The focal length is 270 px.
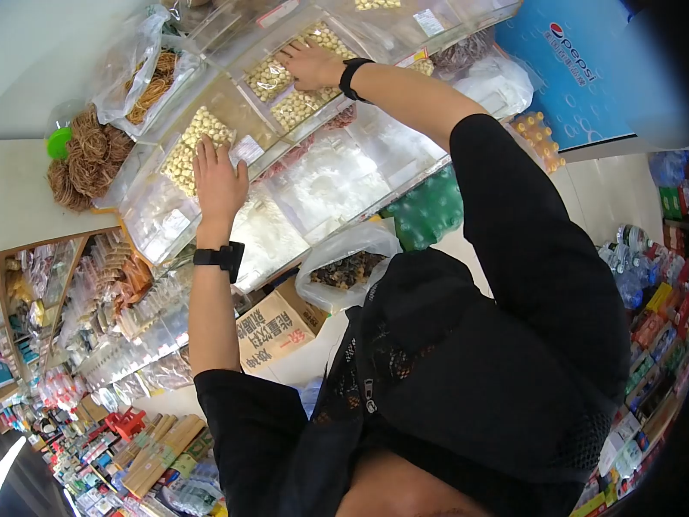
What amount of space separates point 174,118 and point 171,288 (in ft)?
1.860

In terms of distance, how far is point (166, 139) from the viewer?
44.7cm

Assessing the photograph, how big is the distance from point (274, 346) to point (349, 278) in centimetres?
32.2

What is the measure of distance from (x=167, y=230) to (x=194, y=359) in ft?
1.182

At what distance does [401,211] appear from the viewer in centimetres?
85.9

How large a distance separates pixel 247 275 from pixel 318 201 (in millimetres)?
328

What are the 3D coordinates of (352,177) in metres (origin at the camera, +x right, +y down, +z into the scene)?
(0.025, -0.226, 0.723)

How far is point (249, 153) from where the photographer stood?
1.489 feet

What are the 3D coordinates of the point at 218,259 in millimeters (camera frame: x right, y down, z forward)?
(-175, 2, 340)

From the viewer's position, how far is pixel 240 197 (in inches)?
14.88

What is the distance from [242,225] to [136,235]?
33.2 cm

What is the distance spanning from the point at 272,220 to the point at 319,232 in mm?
166

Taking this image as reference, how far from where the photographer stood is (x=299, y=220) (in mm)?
800

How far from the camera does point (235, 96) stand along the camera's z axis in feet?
1.385

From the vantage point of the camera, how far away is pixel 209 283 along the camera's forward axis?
1.074 ft

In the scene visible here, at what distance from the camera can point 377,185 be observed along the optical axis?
741 millimetres

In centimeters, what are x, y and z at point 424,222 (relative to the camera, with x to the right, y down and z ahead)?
(26.8, -11.7, 85.3)

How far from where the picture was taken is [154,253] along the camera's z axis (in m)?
0.538
